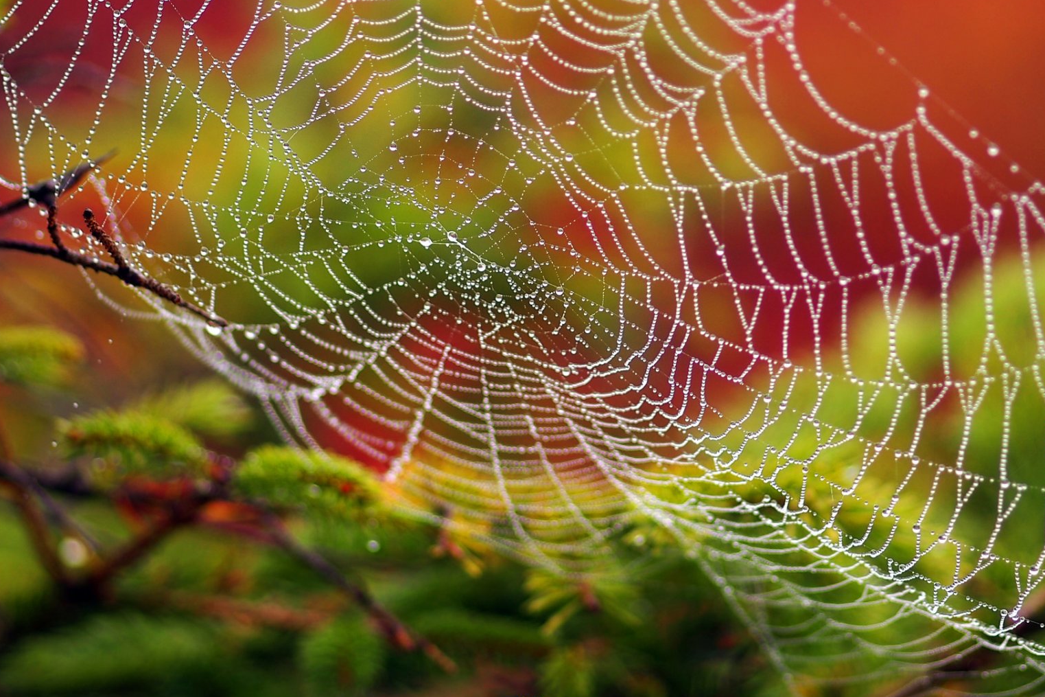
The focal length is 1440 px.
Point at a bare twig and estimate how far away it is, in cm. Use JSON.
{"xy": [355, 593], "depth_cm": 32.2}
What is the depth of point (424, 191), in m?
0.474
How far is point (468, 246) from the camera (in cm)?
46.7
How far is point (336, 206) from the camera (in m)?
0.478
